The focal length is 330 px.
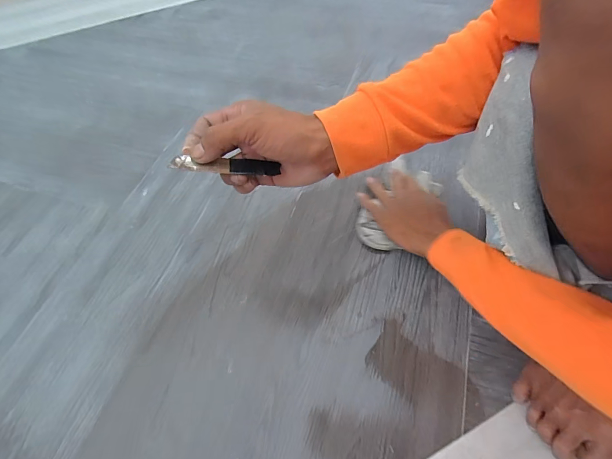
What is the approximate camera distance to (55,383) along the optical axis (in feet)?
1.505

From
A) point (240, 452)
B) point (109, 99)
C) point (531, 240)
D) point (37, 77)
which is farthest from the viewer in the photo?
point (37, 77)

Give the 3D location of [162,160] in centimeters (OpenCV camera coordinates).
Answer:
(-29.6, -14.3, 69.1)

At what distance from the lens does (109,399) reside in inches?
17.35

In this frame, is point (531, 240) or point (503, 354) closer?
point (531, 240)

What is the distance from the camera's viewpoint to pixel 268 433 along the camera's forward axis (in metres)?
0.417

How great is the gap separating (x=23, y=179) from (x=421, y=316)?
31.50 inches

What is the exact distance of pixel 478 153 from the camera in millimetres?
352

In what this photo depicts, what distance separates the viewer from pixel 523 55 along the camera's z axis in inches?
11.76

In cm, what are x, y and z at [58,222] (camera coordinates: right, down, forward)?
(-45.5, -1.2, 61.6)

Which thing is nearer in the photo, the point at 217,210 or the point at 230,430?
the point at 230,430

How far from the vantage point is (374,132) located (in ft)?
1.052

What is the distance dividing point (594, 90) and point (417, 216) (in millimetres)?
365

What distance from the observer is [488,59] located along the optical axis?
31.3 centimetres

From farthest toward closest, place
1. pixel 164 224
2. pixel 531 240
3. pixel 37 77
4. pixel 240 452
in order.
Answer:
1. pixel 37 77
2. pixel 164 224
3. pixel 240 452
4. pixel 531 240

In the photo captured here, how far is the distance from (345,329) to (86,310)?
0.397 m

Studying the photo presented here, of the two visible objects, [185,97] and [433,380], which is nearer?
[433,380]

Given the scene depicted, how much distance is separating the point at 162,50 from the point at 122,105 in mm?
265

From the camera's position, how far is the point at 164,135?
73.3 centimetres

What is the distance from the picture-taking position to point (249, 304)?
504 millimetres

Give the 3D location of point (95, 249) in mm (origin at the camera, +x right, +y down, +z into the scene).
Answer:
(-364, 35, 578)

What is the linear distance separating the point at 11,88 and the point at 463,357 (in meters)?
1.201

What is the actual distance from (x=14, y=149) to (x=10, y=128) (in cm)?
10.3
